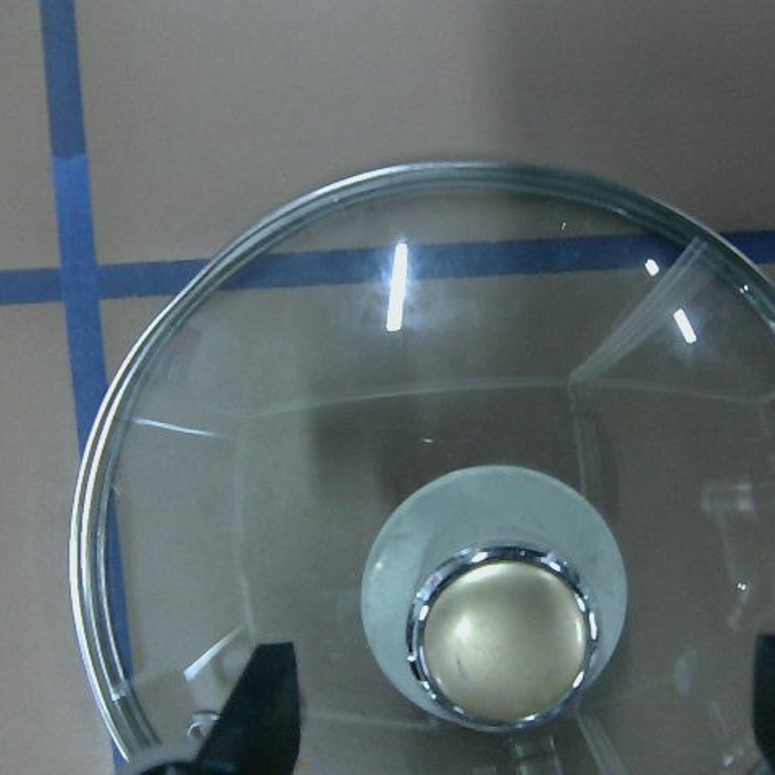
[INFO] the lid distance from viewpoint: 22 cm
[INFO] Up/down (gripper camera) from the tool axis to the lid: up
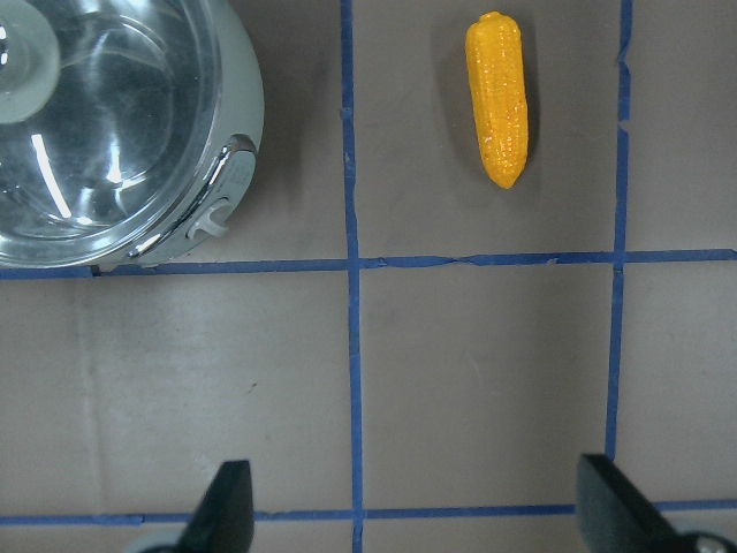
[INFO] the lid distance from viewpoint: 39 cm
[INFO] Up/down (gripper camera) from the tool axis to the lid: up
